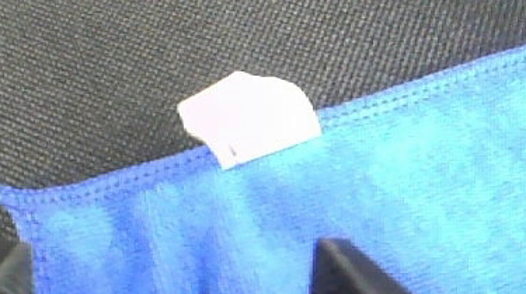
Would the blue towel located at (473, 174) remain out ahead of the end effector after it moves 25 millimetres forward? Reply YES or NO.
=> YES
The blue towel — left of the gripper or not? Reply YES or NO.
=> NO
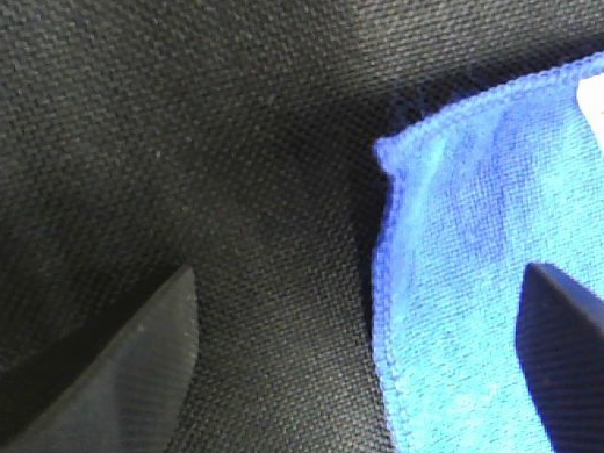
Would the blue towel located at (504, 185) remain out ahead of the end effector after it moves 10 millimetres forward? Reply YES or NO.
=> YES
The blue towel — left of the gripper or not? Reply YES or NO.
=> NO
